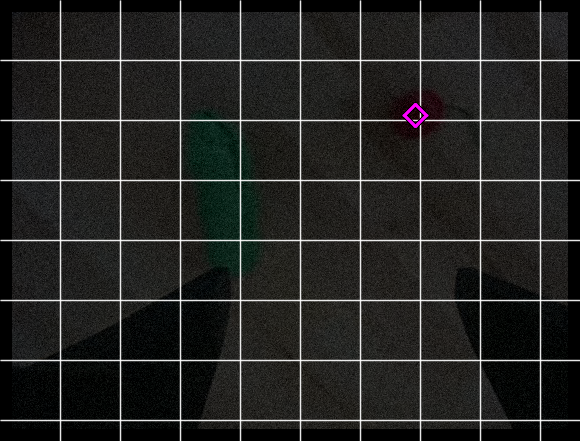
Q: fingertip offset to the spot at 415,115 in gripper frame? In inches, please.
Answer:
1.5 to the right, then 1.5 up, then 3.9 forward
